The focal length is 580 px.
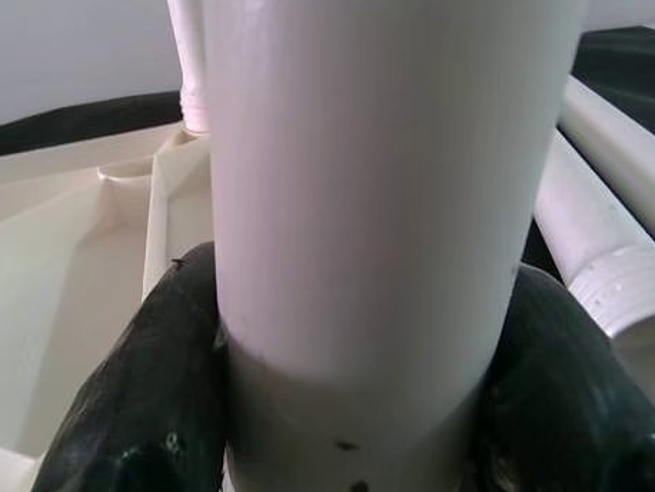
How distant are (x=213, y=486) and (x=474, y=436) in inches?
1.23

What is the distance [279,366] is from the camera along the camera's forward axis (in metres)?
0.06

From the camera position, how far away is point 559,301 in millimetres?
69

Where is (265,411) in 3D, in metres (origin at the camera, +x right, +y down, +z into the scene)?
(-0.007, 0.019, 0.067)

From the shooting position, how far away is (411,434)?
6.5 centimetres

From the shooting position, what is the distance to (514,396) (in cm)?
6.3

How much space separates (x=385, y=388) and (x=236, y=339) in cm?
1.7

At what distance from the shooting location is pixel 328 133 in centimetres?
5.2

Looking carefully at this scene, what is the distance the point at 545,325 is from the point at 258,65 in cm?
4.2

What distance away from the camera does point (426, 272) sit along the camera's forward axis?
5.5cm

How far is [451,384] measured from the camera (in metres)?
0.06

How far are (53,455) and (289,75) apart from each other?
4.5 cm

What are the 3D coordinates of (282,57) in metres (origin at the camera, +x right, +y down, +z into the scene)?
(-0.004, -0.017, 0.051)

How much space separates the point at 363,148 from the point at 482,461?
0.131ft

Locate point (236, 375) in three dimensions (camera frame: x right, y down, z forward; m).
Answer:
(-0.011, 0.015, 0.067)

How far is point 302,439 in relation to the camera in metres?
0.07

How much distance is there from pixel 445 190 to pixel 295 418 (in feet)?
0.10

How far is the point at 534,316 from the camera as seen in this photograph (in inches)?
2.64
